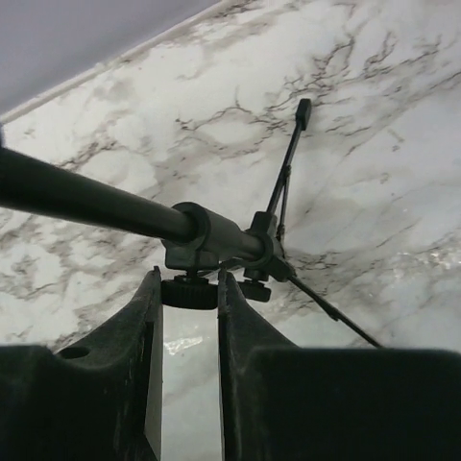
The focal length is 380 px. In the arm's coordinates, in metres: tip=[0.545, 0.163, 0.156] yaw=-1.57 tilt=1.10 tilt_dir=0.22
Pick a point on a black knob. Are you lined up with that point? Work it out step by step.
Black knob: at (189, 289)
Going straight down, the gripper lands at: (244, 287)
Error right in the image ≈ 0.008 m, ignoring height (the point only appears left of the landing spot because of the viewpoint)
Error up in the image ≈ -0.003 m
Image right, in the arm's axes = (cos(yaw), sin(yaw)) = (cos(-1.57), sin(-1.57)) = (0.001, -1.000)
Image up, in the arm's axes = (-sin(yaw), cos(yaw)) = (1.000, 0.001)
Move = error right · image right + error up · image up = 0.008 · (0.001, -1.000) + (-0.003) · (1.000, 0.001) = (-0.003, -0.008) m
Goal = tip + move = (0.545, 0.163) + (-0.003, -0.008) = (0.542, 0.155) m
Length of the move = √((-0.003)² + (-0.008)²) = 0.009 m
Lined up (within 0.02 m)? 0.009 < 0.02, so yes
